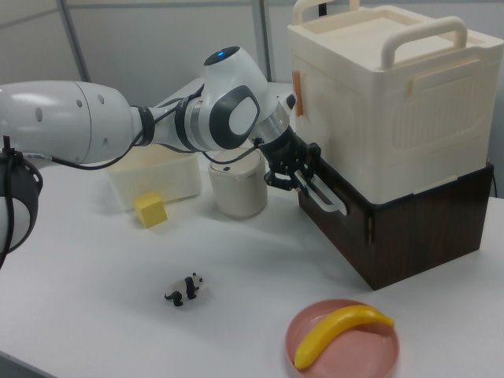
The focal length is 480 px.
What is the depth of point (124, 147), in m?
0.649
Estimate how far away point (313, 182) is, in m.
0.994
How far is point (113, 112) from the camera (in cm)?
61.5
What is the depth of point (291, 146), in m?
0.906
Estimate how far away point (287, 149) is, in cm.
90.3
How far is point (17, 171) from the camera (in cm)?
52.5
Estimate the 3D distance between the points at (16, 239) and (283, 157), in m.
0.516
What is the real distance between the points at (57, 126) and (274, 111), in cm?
40.1
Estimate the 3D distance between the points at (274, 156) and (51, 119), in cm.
44.6
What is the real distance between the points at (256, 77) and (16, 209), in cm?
45.5
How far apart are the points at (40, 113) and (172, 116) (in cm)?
29.6
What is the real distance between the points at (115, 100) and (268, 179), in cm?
40.9
